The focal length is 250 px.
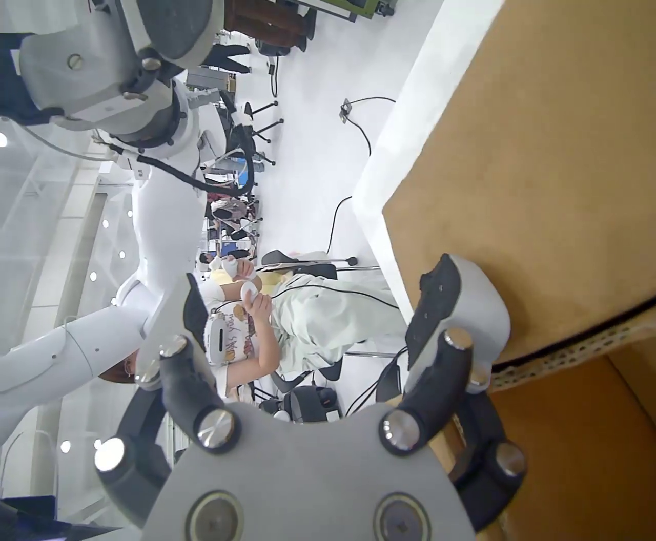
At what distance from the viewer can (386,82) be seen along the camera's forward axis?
1203 millimetres

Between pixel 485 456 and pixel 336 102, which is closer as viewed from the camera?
pixel 485 456

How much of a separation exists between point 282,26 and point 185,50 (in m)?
2.348

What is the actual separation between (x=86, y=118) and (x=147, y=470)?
0.188 meters

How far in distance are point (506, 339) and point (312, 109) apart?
7.467 ft

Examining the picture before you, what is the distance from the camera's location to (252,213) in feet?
12.374

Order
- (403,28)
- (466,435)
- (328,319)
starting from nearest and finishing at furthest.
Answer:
(466,435) < (328,319) < (403,28)

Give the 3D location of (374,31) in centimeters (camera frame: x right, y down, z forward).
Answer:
(28.5, -121.2, 123.7)

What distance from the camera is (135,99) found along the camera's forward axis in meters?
0.134

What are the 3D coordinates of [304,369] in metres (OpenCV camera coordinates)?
(-0.066, 0.408, 0.900)

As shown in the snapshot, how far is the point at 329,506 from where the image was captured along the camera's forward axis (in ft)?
0.150

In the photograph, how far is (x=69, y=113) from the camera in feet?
0.418

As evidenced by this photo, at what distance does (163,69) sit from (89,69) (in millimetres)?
39

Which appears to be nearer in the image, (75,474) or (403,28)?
(403,28)

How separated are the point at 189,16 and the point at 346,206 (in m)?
1.531

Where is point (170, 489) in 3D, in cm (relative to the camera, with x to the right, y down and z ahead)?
(-3.1, 4.8, 4.7)

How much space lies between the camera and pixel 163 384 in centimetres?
6.8

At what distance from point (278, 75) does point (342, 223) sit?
219.5 centimetres

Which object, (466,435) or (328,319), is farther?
(328,319)

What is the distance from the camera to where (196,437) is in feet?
0.179

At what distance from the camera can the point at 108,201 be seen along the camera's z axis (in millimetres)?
4491

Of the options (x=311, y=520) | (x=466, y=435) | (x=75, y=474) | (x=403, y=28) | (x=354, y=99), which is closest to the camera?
(x=311, y=520)

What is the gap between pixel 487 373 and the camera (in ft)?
0.246
